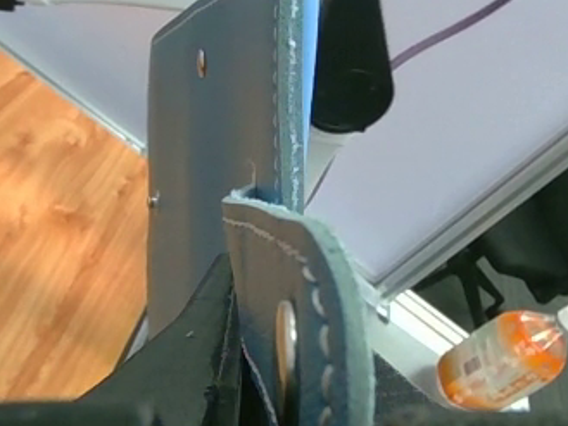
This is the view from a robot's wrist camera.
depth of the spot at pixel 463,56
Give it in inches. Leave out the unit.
34
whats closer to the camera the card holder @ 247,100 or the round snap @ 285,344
round snap
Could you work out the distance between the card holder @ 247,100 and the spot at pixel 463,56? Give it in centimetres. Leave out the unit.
77
